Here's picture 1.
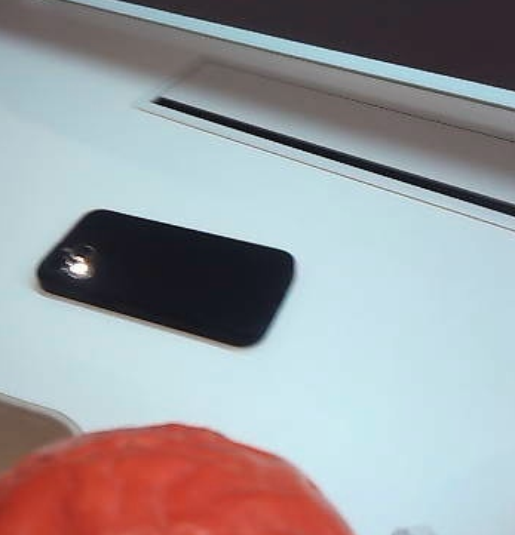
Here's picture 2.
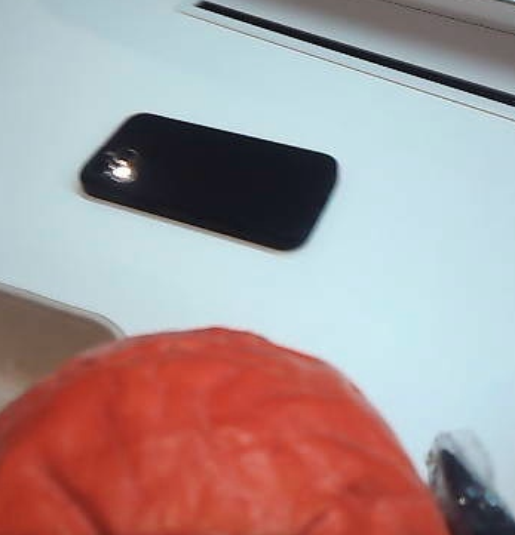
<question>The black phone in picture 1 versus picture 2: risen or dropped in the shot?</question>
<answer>Dropped.</answer>
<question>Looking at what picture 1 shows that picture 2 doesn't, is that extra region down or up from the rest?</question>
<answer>Up.</answer>
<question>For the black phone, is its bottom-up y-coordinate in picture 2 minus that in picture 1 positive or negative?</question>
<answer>Positive.</answer>
